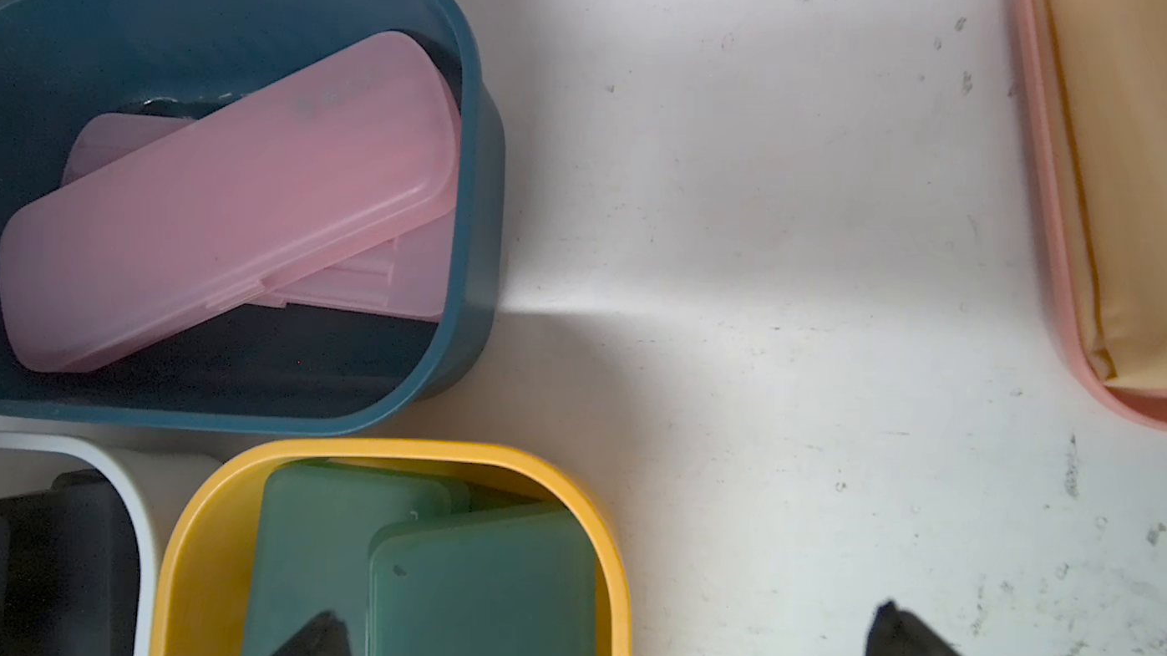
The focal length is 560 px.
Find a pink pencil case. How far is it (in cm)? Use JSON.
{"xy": [307, 173], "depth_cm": 23.2}
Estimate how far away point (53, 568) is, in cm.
22.2
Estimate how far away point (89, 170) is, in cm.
27.5
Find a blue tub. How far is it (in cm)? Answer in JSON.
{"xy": [73, 51], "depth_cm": 25.7}
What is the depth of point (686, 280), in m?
0.243
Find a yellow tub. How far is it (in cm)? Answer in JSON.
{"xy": [201, 602], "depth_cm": 19.8}
